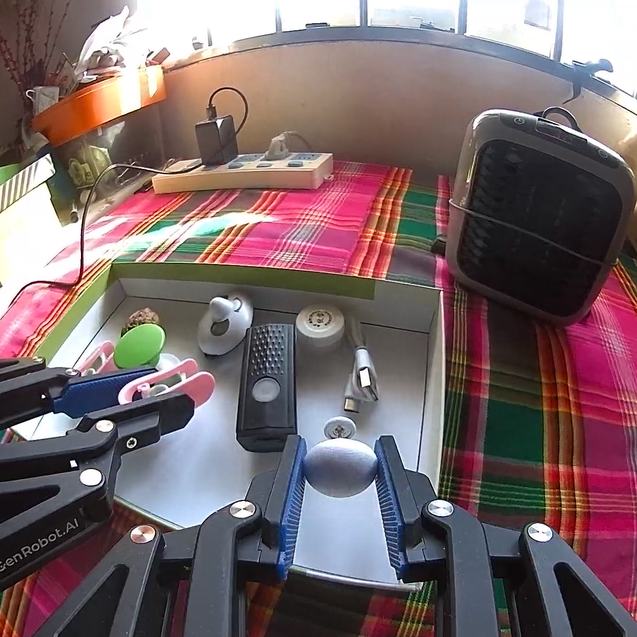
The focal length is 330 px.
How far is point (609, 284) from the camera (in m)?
0.25
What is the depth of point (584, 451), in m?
0.15
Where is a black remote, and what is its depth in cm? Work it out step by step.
Location: (268, 388)
Edge pixels: (240, 388), (295, 388)
Size in the image = 295 − 240 = 55 px
Physical size ≈ 2.6 cm
Distance from the camera = focal length × physical size ÷ size in the image = 330 × 2.6 ÷ 55 = 15.6 cm
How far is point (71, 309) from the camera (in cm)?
17.5
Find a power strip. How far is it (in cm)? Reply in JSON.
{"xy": [301, 171], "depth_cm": 33.0}
